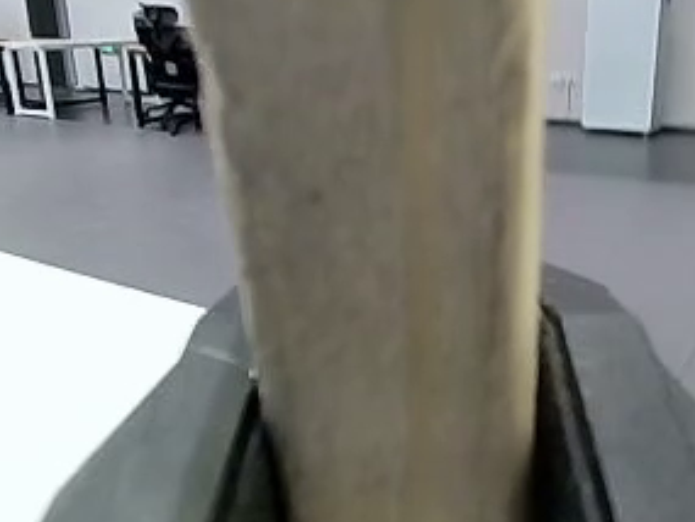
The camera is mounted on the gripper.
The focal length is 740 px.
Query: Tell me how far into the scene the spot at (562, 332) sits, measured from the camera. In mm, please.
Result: 69 mm.
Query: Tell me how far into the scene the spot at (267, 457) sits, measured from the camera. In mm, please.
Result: 68 mm.
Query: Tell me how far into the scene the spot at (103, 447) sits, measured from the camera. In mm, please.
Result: 65 mm.
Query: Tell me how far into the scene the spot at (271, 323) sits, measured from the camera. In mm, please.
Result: 61 mm.
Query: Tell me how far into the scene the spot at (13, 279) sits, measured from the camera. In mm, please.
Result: 747 mm.
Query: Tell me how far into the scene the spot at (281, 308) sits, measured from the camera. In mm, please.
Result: 60 mm.
